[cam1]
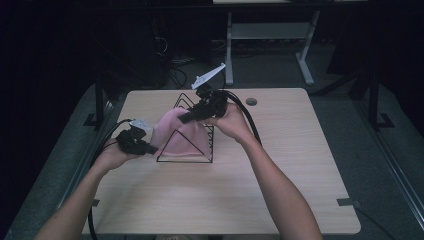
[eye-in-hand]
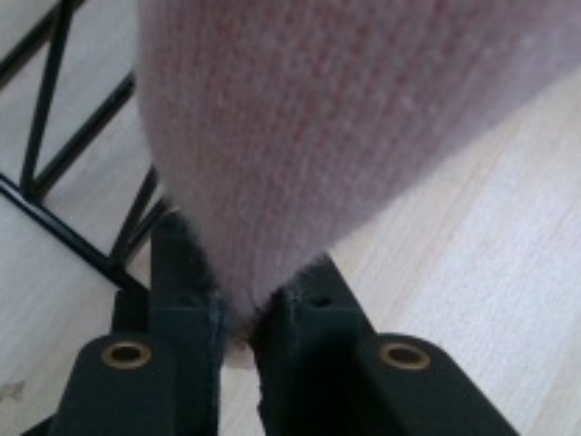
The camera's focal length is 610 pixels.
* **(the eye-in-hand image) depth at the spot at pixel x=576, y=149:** 206 mm
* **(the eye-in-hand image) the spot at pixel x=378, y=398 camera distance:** 69 mm
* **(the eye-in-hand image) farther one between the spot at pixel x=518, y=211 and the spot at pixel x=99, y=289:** The spot at pixel x=518, y=211
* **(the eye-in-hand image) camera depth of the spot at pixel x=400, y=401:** 68 mm
